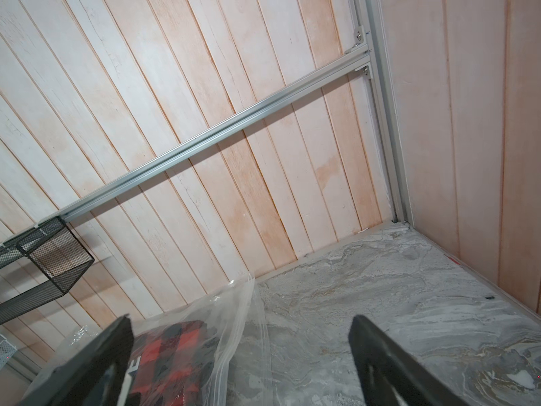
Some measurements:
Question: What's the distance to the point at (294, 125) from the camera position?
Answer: 51.3 cm

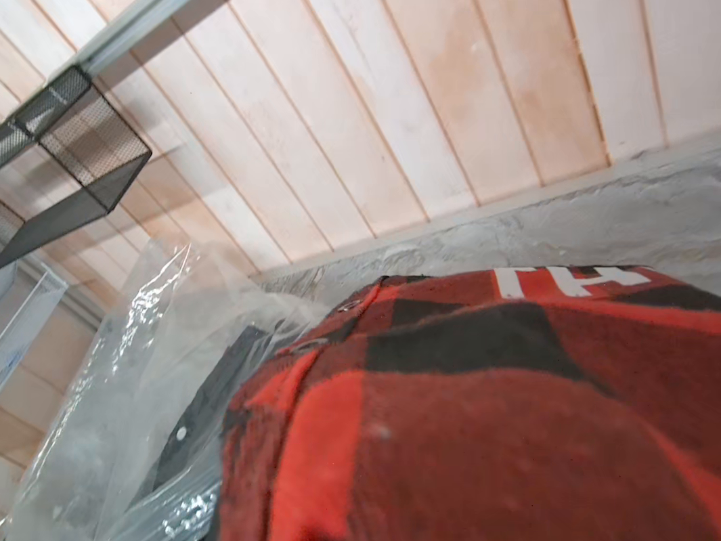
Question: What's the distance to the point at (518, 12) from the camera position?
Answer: 42.8 cm

